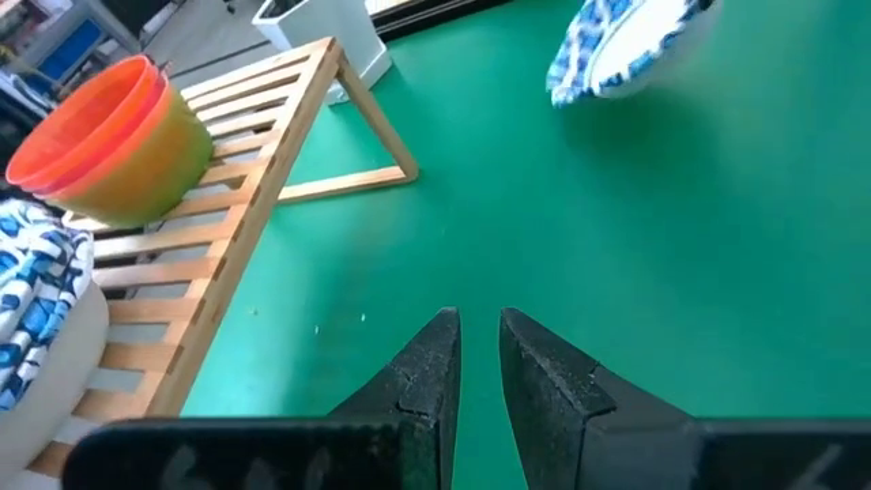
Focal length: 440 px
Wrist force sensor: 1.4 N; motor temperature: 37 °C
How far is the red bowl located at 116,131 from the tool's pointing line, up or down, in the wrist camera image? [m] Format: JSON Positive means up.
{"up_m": 0.032}
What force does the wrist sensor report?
The wrist force sensor reports 1.4 N.
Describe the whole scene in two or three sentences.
Two dark gripper jaws point over a green surface with a few small pale specks on it. On the left, a slatted wooden rack holds a stack of orange, red and yellow-green containers and a white container with blue-and-white patterned fabric. Another item with a similar blue-and-white pattern is at the top right, and a white planter-like container stands behind the rack.
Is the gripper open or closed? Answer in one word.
Open
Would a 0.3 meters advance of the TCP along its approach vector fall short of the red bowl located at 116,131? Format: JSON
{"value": false}
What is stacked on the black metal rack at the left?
The rack is wooden; it holds stacked colourful containers.
